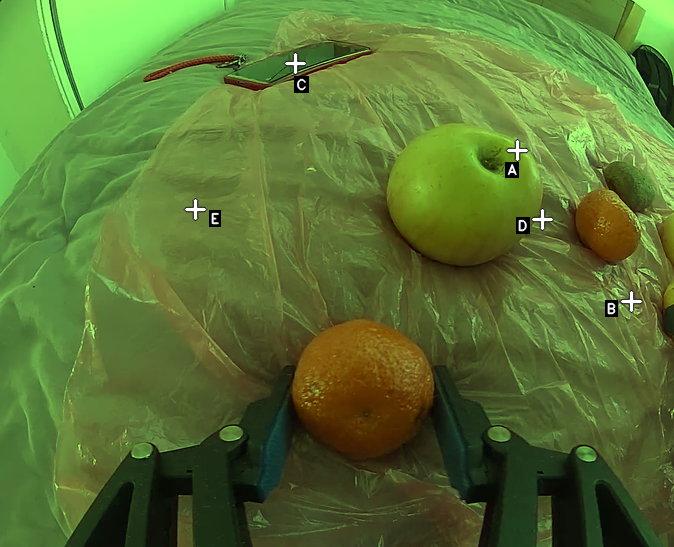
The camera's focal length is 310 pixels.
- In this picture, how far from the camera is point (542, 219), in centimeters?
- 15.2 cm
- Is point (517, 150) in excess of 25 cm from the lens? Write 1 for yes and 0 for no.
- 0
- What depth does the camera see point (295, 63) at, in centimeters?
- 26.6 cm
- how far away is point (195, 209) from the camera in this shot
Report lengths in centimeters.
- 13.8 cm
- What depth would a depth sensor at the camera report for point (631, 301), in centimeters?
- 11.8 cm
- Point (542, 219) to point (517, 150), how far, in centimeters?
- 5.8 cm
